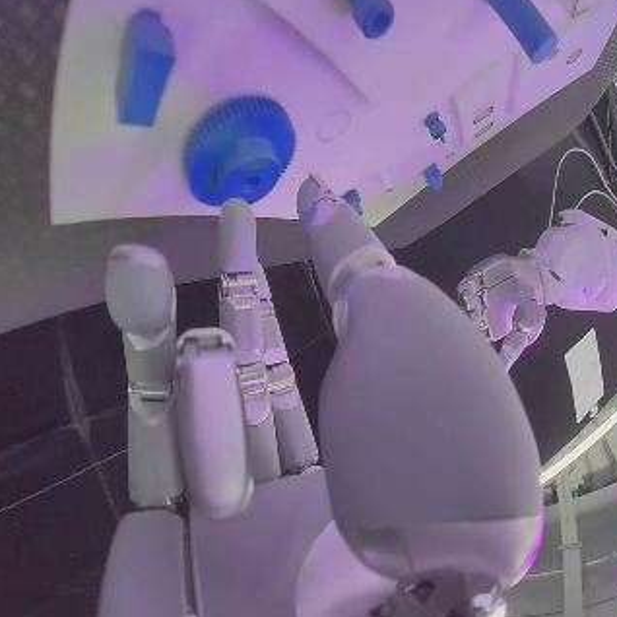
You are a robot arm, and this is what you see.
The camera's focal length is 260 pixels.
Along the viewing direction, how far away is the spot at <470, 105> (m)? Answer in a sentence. The estimated depth of the spot at <470, 105> from the camera is 0.170 m.
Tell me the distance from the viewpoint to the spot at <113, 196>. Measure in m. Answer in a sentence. In this image, the depth of the spot at <113, 196> is roughly 0.108 m.
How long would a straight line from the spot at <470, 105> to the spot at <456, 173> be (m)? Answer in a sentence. Measured point to point, the spot at <470, 105> and the spot at <456, 173> are 0.200 m apart.
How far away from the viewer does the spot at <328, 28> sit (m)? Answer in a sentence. The spot at <328, 28> sits 0.079 m from the camera.
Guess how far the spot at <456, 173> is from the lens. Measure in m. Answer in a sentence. From where the picture was taken, the spot at <456, 173> is about 0.345 m away.
